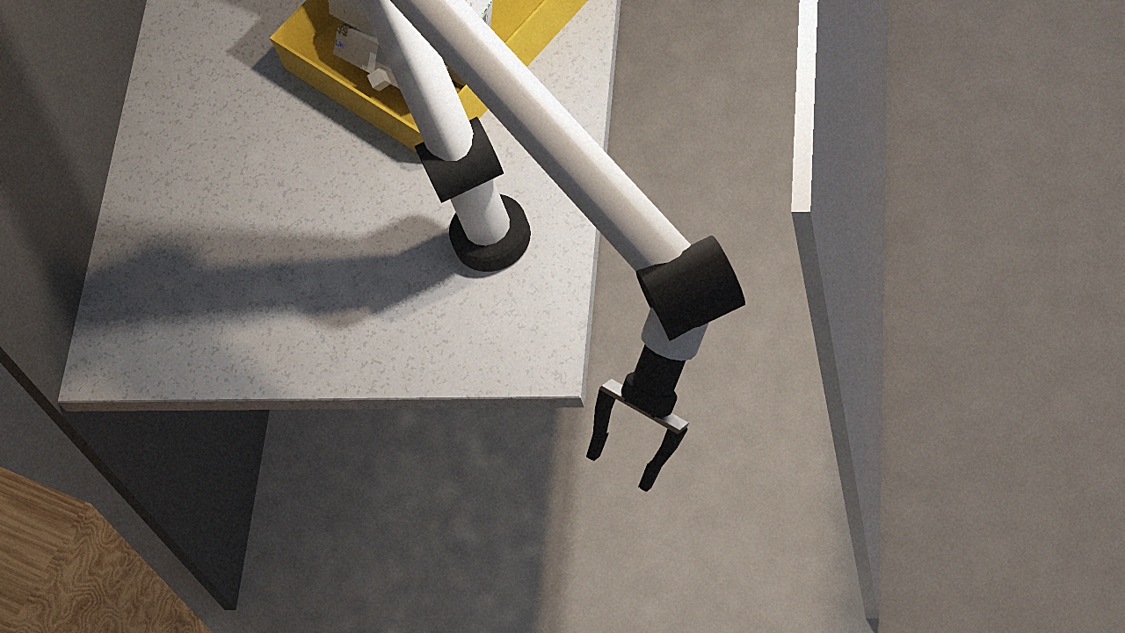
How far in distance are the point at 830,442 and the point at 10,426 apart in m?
1.44

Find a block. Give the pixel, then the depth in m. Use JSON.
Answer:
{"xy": [379, 79], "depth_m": 2.882}

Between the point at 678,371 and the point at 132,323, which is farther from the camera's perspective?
the point at 132,323

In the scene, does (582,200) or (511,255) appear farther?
(511,255)

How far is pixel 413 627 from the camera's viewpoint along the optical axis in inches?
132.74

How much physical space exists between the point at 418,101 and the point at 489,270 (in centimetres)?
32.5

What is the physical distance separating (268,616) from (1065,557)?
1276 mm

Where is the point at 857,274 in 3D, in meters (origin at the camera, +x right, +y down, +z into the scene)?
(0.406, -0.057, 2.889)

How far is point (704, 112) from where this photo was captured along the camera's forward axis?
3747 mm

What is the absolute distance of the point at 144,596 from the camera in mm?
2119

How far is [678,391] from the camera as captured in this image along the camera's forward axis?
348.6 centimetres

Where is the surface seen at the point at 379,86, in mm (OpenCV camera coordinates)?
(-252, -316, 2889)

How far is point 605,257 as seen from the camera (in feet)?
11.94

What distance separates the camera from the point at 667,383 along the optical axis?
2203 mm

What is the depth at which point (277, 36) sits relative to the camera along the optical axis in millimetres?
2956

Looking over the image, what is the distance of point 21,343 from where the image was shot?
2.71 m

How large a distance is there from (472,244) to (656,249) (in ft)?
2.12

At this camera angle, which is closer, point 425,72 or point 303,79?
point 425,72
